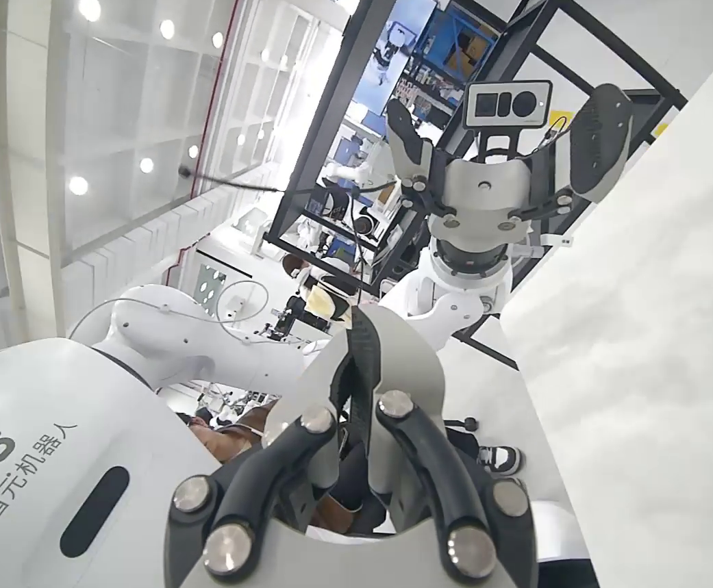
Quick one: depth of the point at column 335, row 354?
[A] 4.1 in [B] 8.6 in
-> [A] 4.1 in
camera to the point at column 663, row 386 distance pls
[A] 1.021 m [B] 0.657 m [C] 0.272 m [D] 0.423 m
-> [C] 0.272 m
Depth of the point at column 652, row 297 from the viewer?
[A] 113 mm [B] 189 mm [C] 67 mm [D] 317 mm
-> [D] 317 mm
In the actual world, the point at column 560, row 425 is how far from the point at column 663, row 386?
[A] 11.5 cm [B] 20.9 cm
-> [A] 11.5 cm
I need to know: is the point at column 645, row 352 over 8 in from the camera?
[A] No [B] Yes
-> [B] Yes
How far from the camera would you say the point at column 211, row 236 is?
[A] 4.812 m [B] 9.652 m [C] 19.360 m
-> [A] 4.812 m
